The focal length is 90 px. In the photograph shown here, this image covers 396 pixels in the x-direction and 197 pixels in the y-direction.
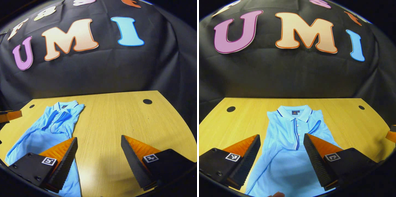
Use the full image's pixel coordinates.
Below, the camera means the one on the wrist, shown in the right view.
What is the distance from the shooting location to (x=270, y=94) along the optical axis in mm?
487

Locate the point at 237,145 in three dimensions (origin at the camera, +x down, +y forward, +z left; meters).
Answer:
(0.075, 0.083, 0.080)

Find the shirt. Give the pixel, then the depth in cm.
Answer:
(288, 147), 22.4 cm

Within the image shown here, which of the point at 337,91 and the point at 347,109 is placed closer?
the point at 347,109

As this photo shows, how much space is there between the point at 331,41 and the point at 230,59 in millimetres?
545

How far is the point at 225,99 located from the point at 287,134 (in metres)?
0.484

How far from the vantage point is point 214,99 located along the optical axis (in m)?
0.400

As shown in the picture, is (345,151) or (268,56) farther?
(268,56)

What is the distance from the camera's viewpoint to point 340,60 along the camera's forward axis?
42.0cm

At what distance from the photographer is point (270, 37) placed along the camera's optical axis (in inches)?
11.57

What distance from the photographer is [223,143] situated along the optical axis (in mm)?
185

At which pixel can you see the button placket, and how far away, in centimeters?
(298, 130), 30.4 centimeters

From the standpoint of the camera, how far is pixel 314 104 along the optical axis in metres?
0.492

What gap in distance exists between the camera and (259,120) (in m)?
0.332

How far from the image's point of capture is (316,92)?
52.4cm

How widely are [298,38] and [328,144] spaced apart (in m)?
0.451

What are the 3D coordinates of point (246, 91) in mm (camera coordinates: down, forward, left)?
(-45, 449, 299)

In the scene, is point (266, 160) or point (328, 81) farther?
point (328, 81)

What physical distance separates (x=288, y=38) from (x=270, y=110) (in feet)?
1.336
